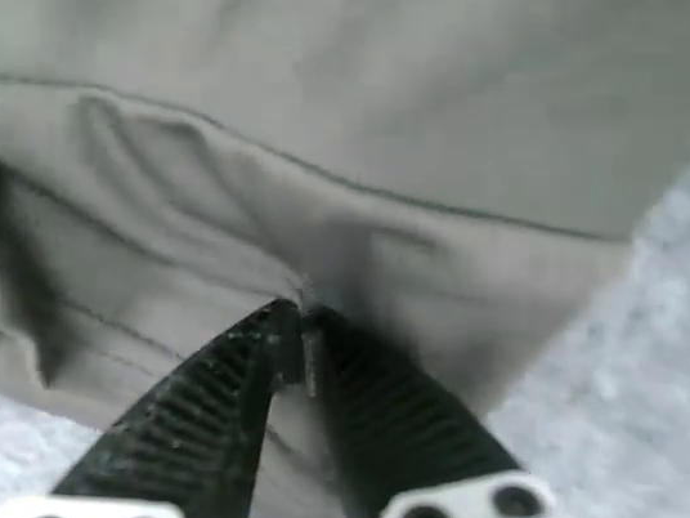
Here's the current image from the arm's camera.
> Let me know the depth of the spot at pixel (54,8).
approximately 10.3 centimeters
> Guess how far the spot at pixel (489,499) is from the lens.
approximately 7.8 centimeters
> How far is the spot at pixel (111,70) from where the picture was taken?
approximately 10.7 centimeters
